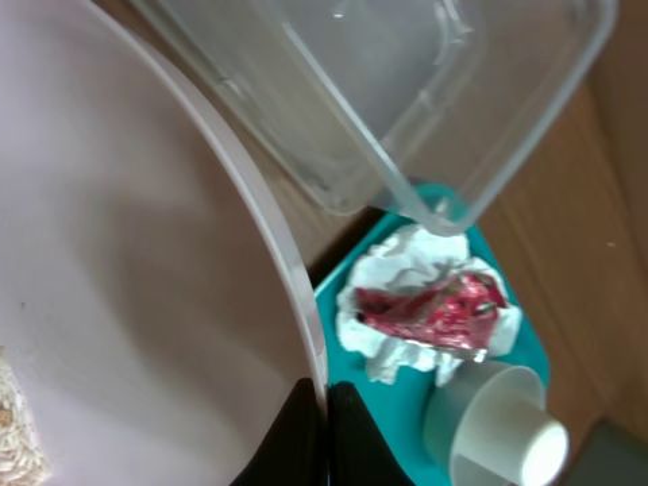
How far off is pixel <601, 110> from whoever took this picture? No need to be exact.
44 centimeters
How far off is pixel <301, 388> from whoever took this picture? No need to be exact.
9 centimeters
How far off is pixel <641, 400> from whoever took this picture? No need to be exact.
63 centimeters
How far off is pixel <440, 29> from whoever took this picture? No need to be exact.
31 centimeters
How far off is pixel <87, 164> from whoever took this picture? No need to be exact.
11 centimeters
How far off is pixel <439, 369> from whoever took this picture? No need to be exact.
35 centimeters
